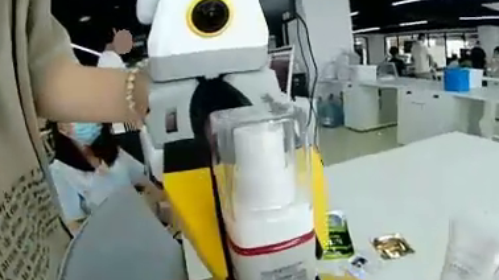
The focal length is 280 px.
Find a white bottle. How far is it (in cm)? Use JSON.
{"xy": [262, 148], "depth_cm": 8.1}
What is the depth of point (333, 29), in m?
4.427
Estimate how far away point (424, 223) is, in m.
0.499
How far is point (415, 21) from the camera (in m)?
4.626
